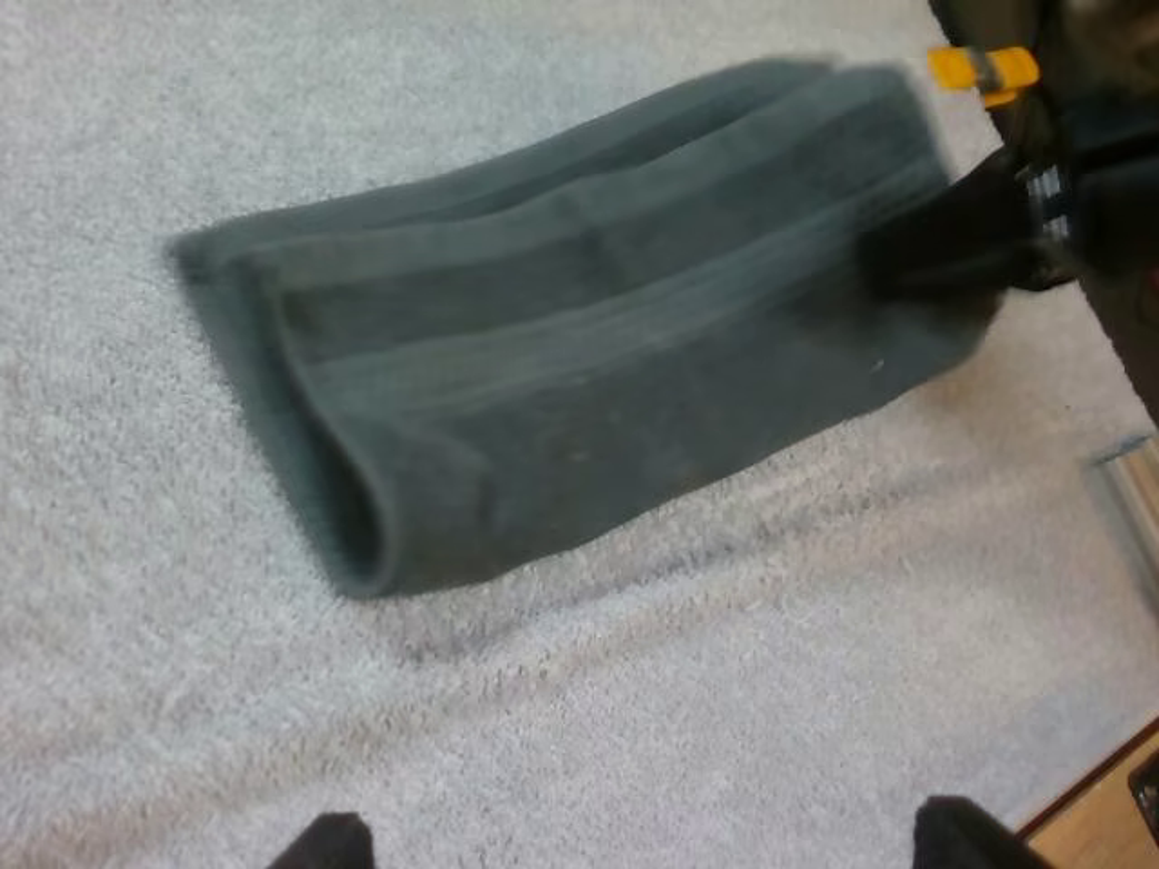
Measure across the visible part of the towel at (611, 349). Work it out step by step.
Actual size ~ 12.9 cm
Edges: (536, 143), (667, 499)
Size in pixels = sqrt((667 - 536)**2 + (499 - 143)**2) = 379 px
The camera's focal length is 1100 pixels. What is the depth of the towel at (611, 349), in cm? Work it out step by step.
Depth = focal length * actual size / size in pixels = 1100 * 12.9 / 379 = 37.4 cm
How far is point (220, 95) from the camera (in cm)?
31.6
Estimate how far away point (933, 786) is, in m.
0.378
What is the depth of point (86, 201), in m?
0.285
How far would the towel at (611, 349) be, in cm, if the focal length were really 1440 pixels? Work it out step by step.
Depth = focal length * actual size / size in pixels = 1440 * 12.9 / 379 = 49.0 cm
